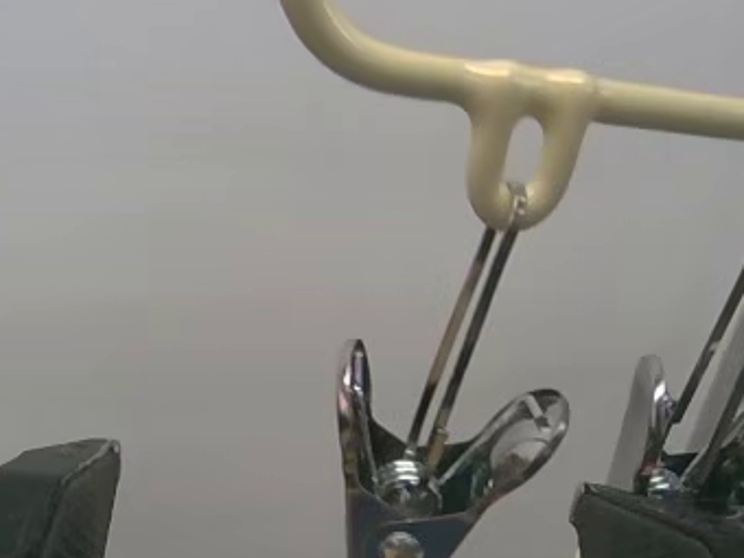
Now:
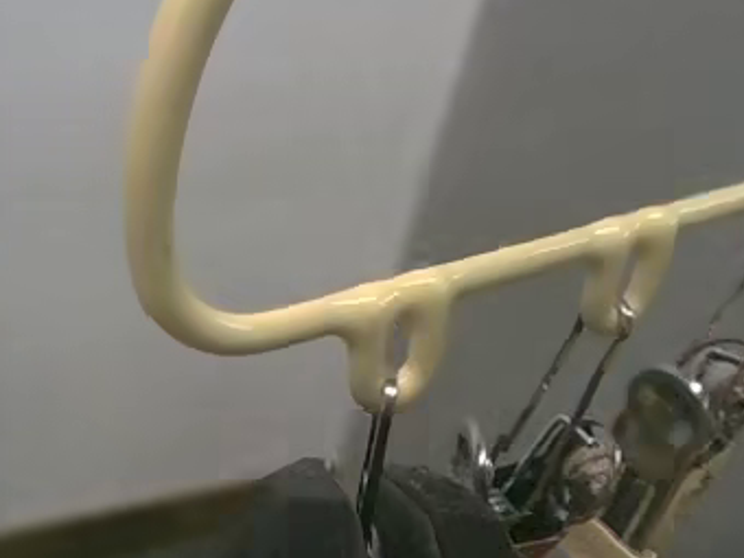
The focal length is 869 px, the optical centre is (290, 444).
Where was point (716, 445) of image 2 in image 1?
moved
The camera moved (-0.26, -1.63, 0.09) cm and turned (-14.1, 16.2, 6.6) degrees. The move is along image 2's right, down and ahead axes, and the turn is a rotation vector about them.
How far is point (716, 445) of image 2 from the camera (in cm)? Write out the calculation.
Match in image 1: it moved, so can't triangulate
Depth: about 17.0 cm
